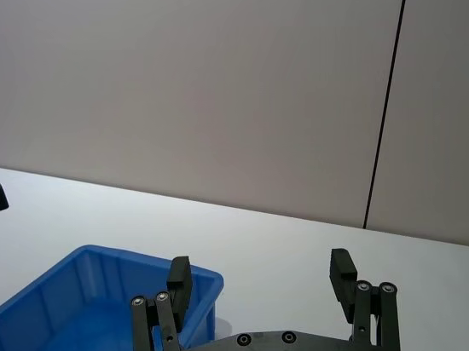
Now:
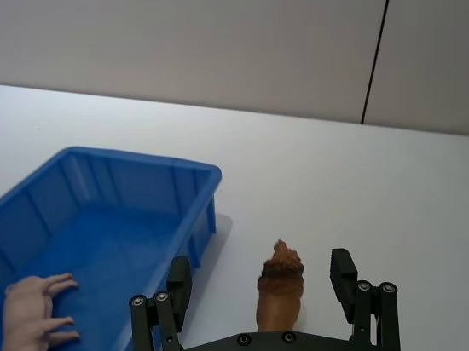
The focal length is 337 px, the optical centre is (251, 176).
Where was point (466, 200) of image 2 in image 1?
out of view
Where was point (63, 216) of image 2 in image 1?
[68, 313]
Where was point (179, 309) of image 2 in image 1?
on the gripper
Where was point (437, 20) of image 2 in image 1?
[427, 140]
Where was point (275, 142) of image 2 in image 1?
[280, 244]
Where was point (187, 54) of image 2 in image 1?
[202, 157]
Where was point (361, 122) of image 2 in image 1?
[364, 226]
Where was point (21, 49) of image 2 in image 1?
[56, 145]
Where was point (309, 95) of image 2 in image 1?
[314, 199]
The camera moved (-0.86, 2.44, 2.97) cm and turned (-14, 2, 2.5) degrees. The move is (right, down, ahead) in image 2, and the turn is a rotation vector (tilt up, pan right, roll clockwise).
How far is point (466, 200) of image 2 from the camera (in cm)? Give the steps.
Match in image 1: out of view, so can't triangulate
Estimated depth ≈ 39.3 cm
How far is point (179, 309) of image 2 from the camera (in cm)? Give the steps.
Match in image 1: it moves with the camera, so can't triangulate
Estimated depth ≈ 14.7 cm
